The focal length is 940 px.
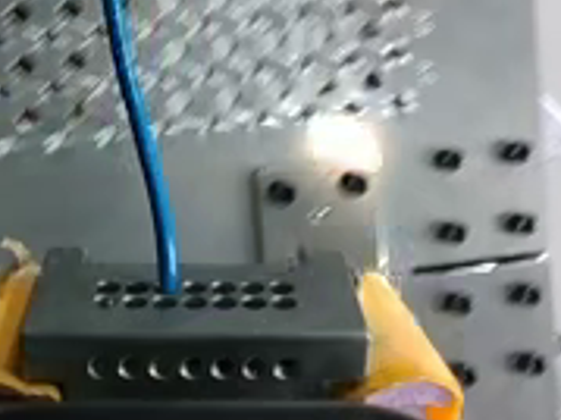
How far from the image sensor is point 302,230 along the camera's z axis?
38.2 cm

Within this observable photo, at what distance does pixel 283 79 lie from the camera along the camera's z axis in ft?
1.24

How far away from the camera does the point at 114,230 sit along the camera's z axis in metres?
0.37

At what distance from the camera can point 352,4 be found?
382mm

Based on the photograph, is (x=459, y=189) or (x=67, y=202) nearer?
(x=67, y=202)

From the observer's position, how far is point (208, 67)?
370 mm

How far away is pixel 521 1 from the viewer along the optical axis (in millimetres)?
400

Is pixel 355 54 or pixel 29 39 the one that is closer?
pixel 29 39

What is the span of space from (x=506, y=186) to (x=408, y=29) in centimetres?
7.8

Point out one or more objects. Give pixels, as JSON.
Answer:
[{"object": "connector", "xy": [186, 324]}]

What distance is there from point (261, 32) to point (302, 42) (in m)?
0.02

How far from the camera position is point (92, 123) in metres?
0.36

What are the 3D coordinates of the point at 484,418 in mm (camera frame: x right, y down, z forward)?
(85, 88, 416)

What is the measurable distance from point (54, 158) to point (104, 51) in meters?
0.05

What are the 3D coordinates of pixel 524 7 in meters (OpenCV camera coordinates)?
(0.100, -0.084, 0.401)

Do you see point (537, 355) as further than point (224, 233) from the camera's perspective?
Yes

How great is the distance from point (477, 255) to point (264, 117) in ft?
0.36

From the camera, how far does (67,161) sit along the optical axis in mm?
360
